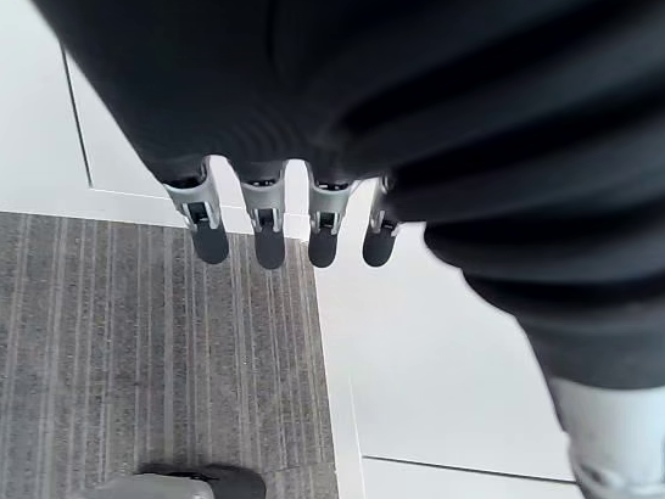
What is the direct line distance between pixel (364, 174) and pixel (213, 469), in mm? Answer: 599
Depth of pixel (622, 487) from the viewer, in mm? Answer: 97
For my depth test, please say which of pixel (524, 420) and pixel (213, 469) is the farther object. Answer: pixel (213, 469)
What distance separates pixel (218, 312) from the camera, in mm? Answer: 634
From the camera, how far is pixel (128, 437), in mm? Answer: 511
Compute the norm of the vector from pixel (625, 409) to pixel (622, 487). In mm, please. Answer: 38
